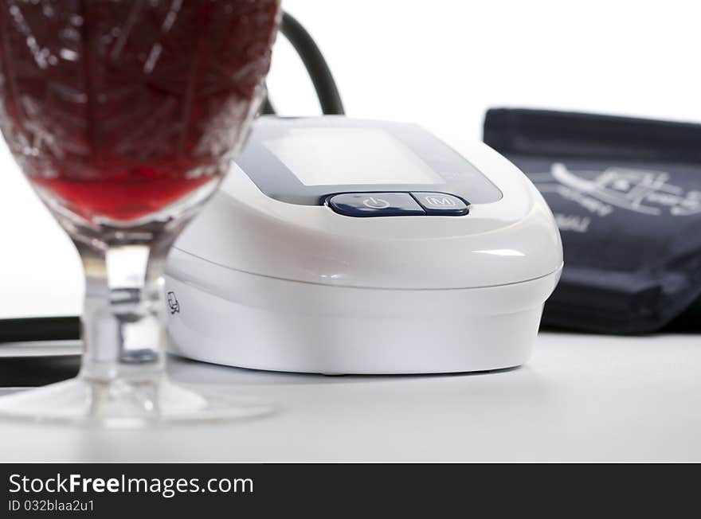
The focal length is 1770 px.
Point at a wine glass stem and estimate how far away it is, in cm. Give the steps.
Position in the image: (123, 314)
Edges: (121, 245), (124, 380)
Size in the image = √((124 - 121)² + (380 - 245)²) = 135 px
Physical size ≈ 3.0 cm
Distance = focal length · physical size / size in the image = 1770 · 3.0 / 135 = 39.3 cm
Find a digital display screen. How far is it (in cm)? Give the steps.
Position in the image: (350, 158)
Edges: (263, 143), (443, 180)
Size in the image = √((443 - 263)² + (180 - 143)²) = 184 px
Physical size ≈ 5.5 cm
Distance = focal length · physical size / size in the image = 1770 · 5.5 / 184 = 52.9 cm
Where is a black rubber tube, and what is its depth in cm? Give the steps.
Position in the image: (311, 67)
Edges: (286, 13), (334, 115)
Size in the image = √((334 - 286)² + (115 - 13)²) = 113 px
Physical size ≈ 4.2 cm
Distance = focal length · physical size / size in the image = 1770 · 4.2 / 113 = 65.8 cm
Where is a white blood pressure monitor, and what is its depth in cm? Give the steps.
Position in the image: (363, 254)
Edges: (169, 263), (561, 247)
Size in the image = √((561 - 169)² + (263 - 247)²) = 392 px
Physical size ≈ 10.8 cm
Distance = focal length · physical size / size in the image = 1770 · 10.8 / 392 = 48.8 cm
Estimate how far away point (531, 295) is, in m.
0.50
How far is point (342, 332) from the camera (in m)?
0.48
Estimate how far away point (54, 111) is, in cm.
39.0
